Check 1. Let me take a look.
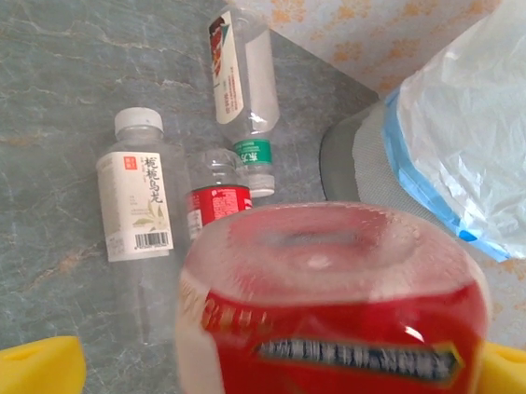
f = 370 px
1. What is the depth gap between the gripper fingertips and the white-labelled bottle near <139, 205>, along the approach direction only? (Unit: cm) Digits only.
18.7
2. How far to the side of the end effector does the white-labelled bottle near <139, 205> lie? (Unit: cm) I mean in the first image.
left: 9.7
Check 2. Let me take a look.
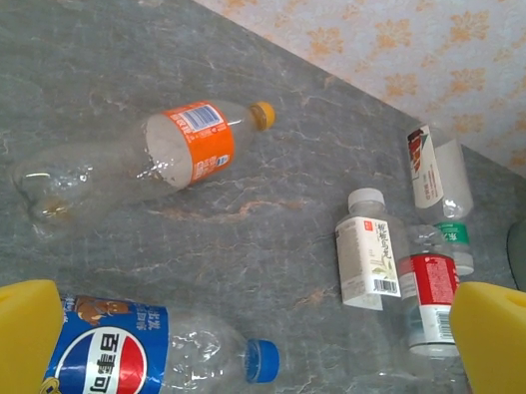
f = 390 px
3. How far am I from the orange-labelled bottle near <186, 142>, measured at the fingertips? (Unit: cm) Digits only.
24.5
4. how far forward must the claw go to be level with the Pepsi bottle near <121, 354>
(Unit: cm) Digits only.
9.4
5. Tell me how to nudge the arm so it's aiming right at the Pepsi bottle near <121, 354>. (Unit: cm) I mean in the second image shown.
left: 8.3; down: 14.6
